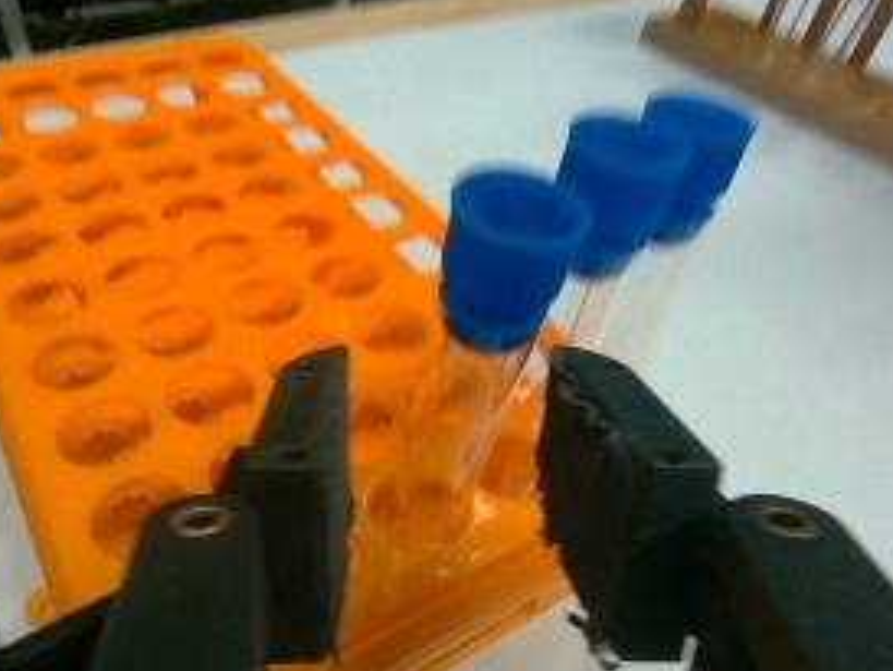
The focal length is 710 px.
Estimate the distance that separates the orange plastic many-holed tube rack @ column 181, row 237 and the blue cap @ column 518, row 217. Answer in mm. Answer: 125 mm or so.
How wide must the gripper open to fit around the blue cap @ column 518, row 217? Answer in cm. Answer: Something like 1.5 cm.
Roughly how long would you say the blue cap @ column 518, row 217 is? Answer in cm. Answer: Roughly 2.1 cm at its longest.
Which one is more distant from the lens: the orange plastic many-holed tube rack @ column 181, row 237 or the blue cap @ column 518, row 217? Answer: Probably the orange plastic many-holed tube rack.
